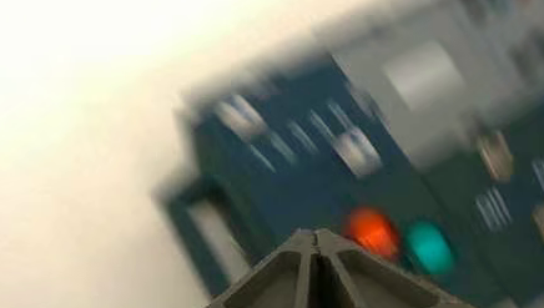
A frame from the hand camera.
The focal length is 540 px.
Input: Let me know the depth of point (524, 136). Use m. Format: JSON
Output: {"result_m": 0.356}
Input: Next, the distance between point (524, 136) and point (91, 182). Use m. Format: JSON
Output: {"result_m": 0.298}
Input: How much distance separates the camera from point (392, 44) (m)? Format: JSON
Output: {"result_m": 0.385}
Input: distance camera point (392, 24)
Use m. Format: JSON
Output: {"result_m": 0.392}
